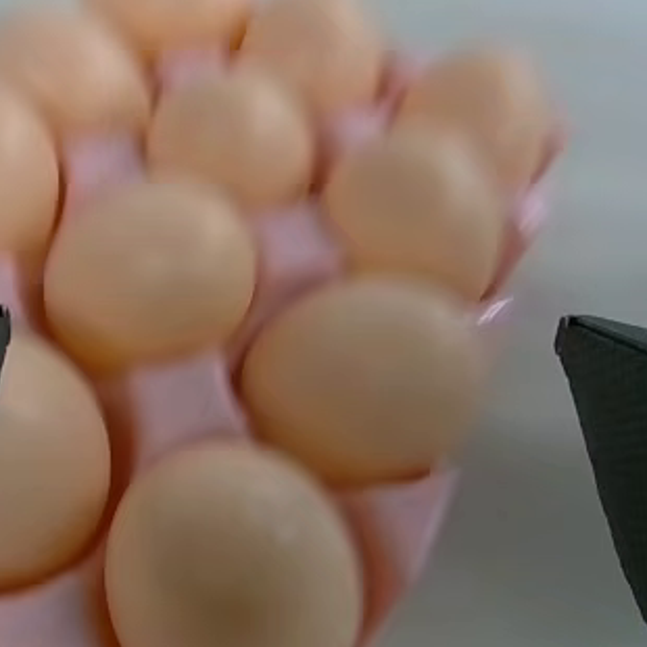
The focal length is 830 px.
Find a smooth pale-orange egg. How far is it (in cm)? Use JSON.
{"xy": [232, 560], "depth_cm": 11.1}
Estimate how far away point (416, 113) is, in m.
0.204
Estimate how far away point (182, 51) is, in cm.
21.1
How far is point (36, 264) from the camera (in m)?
0.168
